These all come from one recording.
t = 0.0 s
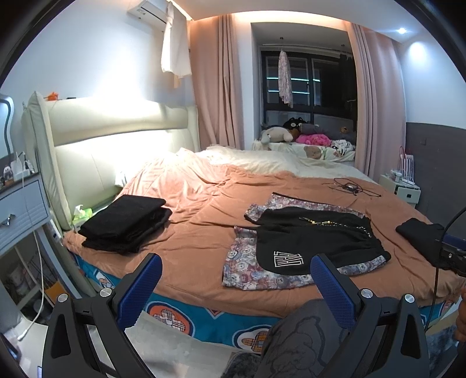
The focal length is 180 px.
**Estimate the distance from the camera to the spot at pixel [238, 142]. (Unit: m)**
About 1.81 meters

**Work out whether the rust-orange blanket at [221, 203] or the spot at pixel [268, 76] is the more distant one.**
The spot at pixel [268, 76]

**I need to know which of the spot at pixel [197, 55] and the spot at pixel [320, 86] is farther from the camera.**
The spot at pixel [320, 86]

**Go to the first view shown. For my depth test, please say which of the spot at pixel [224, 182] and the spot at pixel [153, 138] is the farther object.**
The spot at pixel [153, 138]

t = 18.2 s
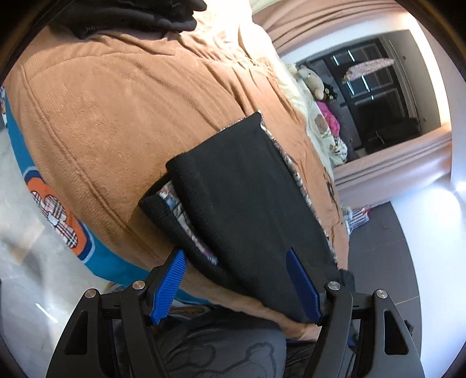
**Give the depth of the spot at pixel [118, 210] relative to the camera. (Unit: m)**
About 0.10 meters

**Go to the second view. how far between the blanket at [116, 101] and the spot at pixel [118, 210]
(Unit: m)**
About 0.09 meters

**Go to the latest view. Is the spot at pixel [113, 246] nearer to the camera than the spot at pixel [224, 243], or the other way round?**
The spot at pixel [113, 246]

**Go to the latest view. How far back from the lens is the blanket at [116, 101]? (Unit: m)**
About 0.11 meters

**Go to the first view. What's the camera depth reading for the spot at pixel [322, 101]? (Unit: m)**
About 2.08 meters

